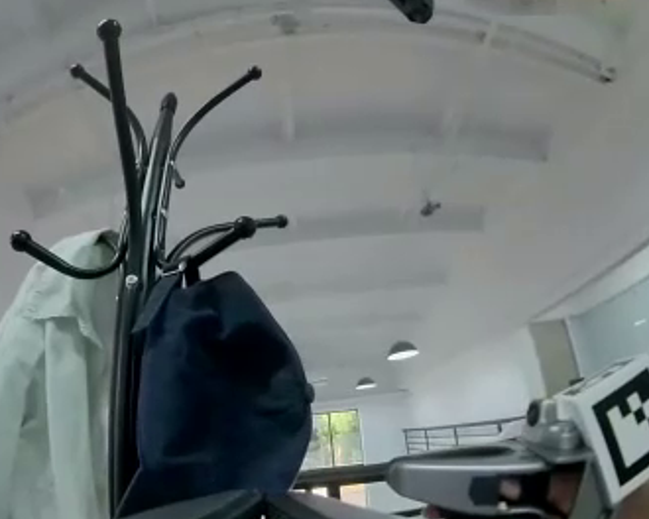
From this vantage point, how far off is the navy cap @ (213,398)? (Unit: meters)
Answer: approximately 0.18 m
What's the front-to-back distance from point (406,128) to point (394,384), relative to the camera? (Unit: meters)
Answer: approximately 2.80 m
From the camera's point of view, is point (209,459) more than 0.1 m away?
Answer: yes
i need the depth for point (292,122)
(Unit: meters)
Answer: approximately 2.65 m
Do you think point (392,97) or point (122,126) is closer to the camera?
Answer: point (122,126)
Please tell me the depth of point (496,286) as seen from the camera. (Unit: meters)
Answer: approximately 4.73 m
